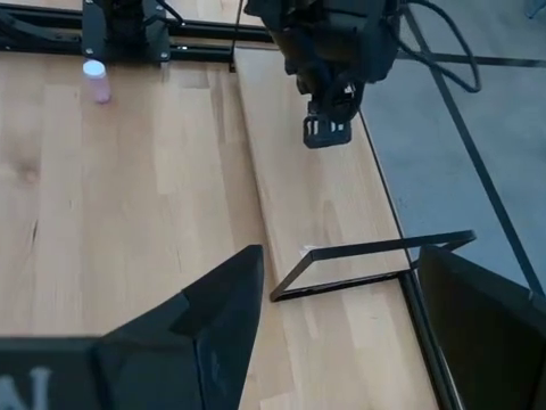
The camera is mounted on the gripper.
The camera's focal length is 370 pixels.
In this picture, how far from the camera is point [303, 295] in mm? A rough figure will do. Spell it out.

five hundred ten millimetres

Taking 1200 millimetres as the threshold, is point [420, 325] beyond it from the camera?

no

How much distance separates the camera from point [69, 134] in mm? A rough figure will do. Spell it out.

five hundred thirty-two millimetres

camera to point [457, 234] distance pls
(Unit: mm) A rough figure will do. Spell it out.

three hundred ninety-one millimetres

